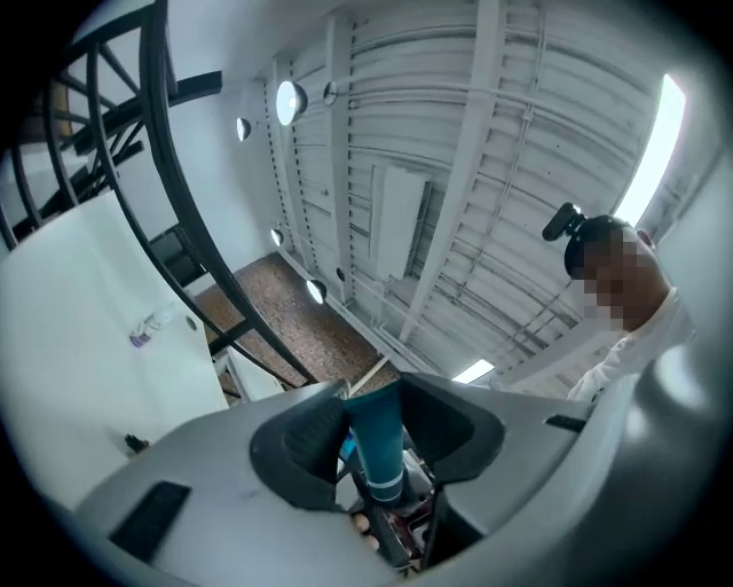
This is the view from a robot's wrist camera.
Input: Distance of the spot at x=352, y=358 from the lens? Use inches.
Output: I'd estimate 154.3 inches.
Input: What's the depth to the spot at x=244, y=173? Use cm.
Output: Maybe 375.5 centimetres.
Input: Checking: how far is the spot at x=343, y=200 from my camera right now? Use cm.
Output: Approximately 279.5 centimetres.
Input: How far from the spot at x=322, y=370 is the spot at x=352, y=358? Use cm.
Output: I get 74.7 centimetres.
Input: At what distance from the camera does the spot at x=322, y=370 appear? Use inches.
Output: Its depth is about 143.5 inches.
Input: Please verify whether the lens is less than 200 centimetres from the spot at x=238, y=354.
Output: Yep.
